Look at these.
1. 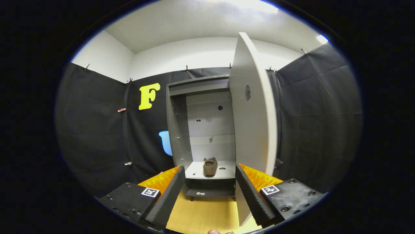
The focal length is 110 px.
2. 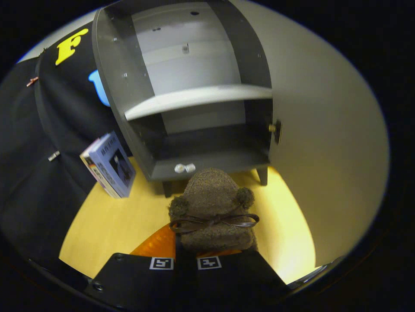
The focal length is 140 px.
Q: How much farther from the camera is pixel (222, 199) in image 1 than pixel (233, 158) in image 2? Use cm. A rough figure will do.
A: 20 centimetres.
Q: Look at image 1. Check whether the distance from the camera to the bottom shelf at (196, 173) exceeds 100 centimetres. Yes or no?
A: No.
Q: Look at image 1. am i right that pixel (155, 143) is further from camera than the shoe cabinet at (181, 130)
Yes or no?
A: Yes.
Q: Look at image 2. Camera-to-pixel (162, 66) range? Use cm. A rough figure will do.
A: About 39 centimetres.
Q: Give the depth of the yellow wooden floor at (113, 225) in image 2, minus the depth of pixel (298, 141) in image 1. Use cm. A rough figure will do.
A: -44 centimetres.
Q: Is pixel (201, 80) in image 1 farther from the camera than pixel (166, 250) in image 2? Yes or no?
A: Yes.
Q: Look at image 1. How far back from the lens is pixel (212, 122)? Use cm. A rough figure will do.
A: About 79 centimetres.
